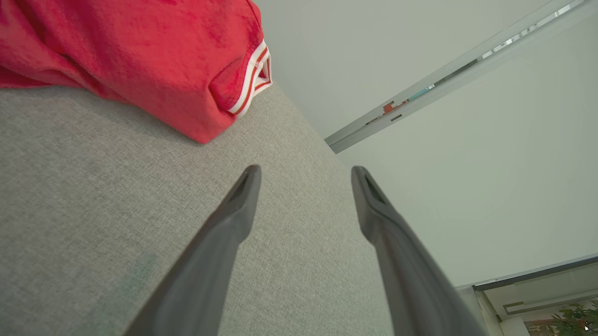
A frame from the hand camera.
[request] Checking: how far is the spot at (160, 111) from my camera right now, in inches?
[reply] ~6.5 inches
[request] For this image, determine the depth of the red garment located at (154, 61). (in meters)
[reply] ~0.143 meters
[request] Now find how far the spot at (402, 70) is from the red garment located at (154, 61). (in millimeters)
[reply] ~655 millimeters
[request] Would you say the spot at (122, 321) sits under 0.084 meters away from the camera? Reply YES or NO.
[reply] NO
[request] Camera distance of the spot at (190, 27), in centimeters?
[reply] ~16.5 centimeters
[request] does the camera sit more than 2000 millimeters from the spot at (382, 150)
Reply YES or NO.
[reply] NO
